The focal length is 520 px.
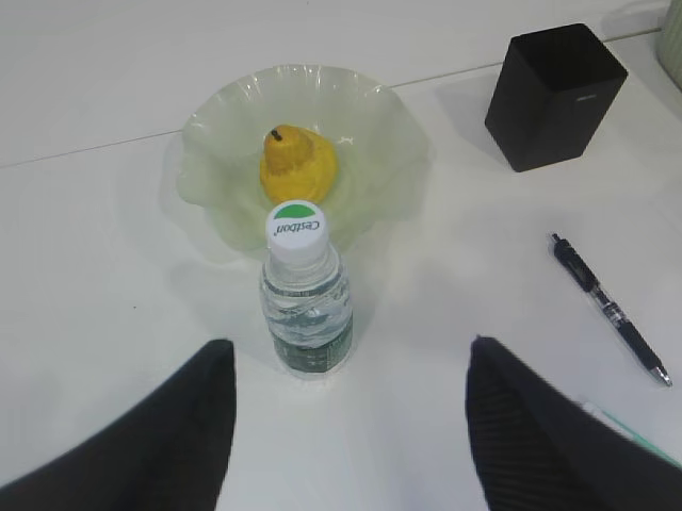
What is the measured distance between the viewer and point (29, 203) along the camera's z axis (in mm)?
495

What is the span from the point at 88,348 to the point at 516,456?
40.3 cm

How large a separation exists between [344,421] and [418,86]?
0.36 metres

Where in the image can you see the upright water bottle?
(307,293)

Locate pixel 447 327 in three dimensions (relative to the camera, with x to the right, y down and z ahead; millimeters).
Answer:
(85, 73, 424)

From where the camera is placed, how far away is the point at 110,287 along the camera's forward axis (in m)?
0.45

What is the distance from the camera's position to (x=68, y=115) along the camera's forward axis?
1.823 feet

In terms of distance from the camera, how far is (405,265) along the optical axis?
0.46 metres

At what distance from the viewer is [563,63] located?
0.44 m

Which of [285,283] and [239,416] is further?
[239,416]

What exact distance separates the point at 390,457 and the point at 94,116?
446 millimetres

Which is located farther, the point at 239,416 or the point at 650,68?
the point at 650,68

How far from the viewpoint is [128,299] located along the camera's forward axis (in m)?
0.44

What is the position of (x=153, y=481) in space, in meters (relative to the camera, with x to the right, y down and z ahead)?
(-0.026, 0.033, 0.072)

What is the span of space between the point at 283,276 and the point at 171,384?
0.611ft

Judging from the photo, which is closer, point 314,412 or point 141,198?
point 314,412

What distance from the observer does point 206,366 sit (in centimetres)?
10.1

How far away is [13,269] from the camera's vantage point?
1.501 ft
